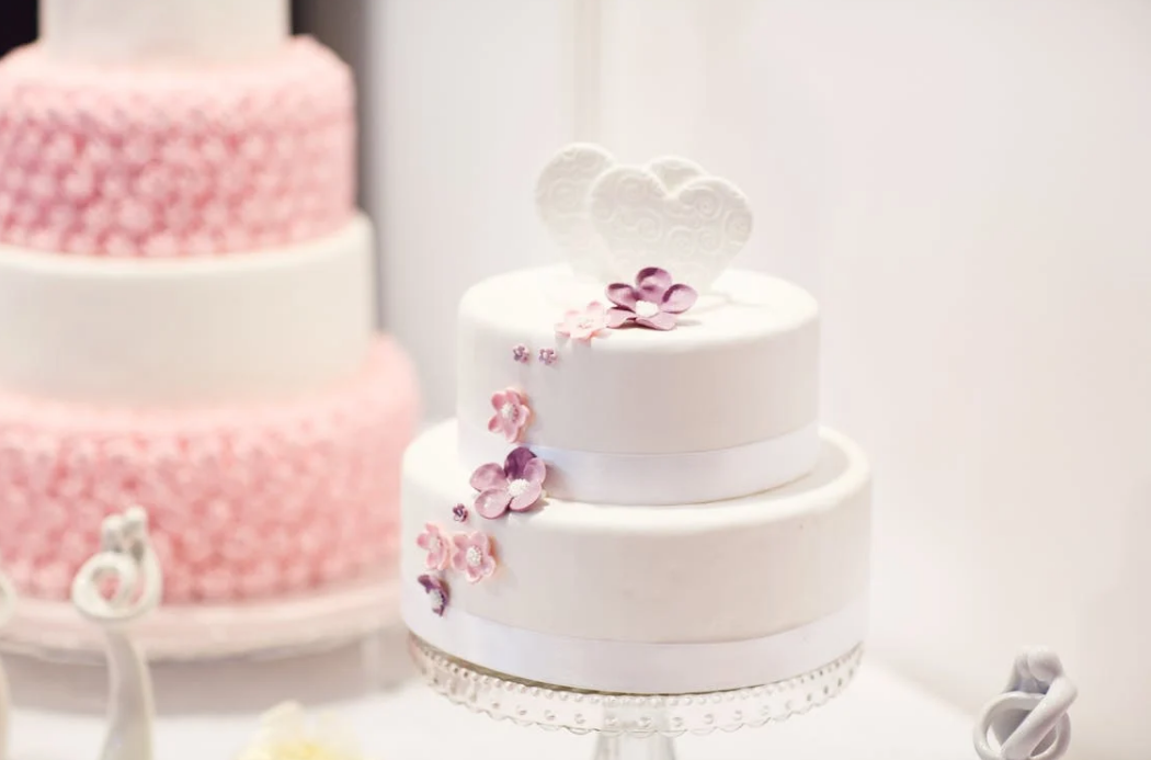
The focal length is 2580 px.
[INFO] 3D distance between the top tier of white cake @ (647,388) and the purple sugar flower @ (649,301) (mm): 51
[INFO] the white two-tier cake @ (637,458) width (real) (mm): 203
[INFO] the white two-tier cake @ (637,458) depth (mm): 1137
